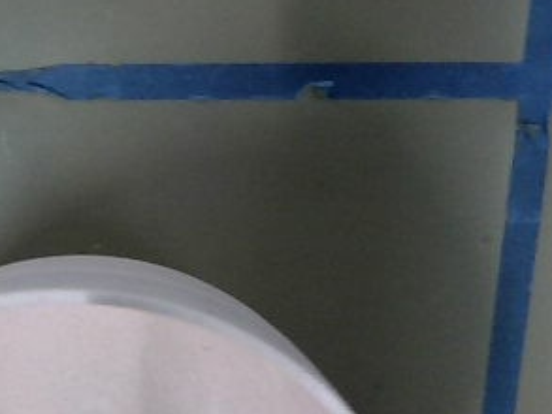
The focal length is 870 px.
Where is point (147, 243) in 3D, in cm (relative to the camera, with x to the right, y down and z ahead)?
(-3.5, 1.0, 23.9)

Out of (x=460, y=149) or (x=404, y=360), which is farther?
(x=404, y=360)

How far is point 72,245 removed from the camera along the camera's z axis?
0.776 feet

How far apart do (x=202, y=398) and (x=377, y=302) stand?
5.6 centimetres

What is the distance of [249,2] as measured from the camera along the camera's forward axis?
0.219 meters

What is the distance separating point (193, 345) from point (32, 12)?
10.0cm

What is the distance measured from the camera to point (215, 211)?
23.7 centimetres

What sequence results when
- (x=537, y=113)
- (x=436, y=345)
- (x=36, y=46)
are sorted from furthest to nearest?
(x=436, y=345) > (x=537, y=113) > (x=36, y=46)

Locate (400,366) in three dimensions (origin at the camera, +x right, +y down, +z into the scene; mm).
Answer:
(35, 45, 260)

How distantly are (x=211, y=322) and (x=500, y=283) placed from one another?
0.110 metres

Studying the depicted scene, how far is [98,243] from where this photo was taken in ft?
0.778

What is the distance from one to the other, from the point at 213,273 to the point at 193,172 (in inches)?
1.19

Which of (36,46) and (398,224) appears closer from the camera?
(36,46)

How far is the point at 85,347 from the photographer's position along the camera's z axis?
24.2 centimetres

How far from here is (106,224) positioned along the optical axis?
23.5 cm

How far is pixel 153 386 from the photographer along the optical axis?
0.817 ft

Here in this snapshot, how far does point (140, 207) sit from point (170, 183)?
11 millimetres

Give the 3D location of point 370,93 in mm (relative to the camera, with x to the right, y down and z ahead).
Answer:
(25, -30, 231)

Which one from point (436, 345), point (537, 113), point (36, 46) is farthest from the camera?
point (436, 345)

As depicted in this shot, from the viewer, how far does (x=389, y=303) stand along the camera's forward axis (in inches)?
9.94

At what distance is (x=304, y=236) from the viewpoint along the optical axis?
0.243m

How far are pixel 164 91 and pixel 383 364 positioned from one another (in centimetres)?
10.2

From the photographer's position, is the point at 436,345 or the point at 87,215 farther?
the point at 436,345
